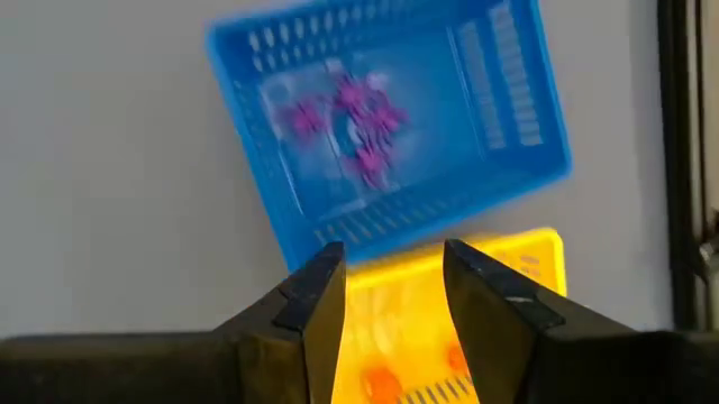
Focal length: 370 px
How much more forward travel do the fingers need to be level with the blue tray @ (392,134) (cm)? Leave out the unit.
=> 12.1
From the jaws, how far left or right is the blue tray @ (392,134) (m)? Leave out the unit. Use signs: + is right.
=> 0.011
